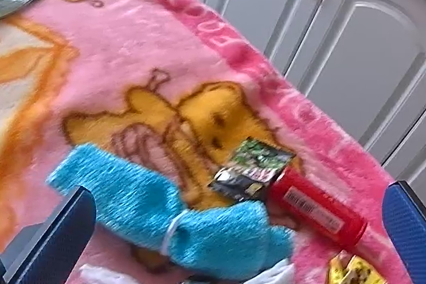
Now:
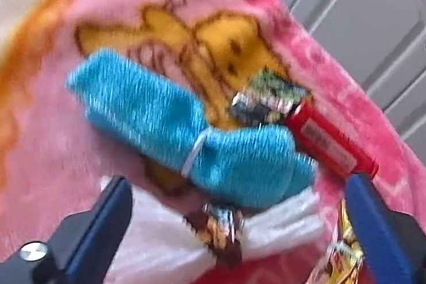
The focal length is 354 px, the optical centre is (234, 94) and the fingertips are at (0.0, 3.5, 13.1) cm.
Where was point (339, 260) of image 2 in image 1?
out of view
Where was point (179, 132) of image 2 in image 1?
[154, 217]
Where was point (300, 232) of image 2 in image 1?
out of view
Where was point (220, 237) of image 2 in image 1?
out of view
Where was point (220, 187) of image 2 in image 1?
[195, 265]
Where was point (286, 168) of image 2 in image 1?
[260, 243]
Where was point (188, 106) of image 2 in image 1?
[163, 191]
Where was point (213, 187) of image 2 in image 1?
[189, 266]
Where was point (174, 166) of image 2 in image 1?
[153, 248]
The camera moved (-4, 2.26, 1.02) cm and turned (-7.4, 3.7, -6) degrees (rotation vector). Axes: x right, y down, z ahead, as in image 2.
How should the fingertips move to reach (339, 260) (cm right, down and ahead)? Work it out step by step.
Match in image 1: out of view, so can't triangulate
Depth by eye ≈ 21.3 cm
Right of the camera ≈ 7.1 cm
Down from the camera ≈ 11.2 cm
Offset = (right, down, depth) − fingertips = (7.1, 11.2, 21.3) − (0.0, 3.5, 13.1) = (7.1, 7.7, 8.2) cm
Would the fingertips close on that exact spot? no
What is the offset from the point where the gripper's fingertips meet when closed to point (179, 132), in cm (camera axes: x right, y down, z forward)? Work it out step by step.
Match in image 1: (154, 217)
Lens distortion: too large to triangulate
Depth by eye ≈ 21.1 cm
Right of the camera = (x − centre x) × depth / focal length = (179 − 234) × 21.1 / 354 = -3.3 cm
Down from the camera = (y − centre y) × depth / focal length = (132 − 94) × 21.1 / 354 = 2.3 cm
Offset = (right, down, depth) − fingertips = (-3.3, 2.3, 21.1) − (0.0, 3.5, 13.1) = (-3.3, -1.2, 8.0) cm
Would the fingertips close on that exact spot? no
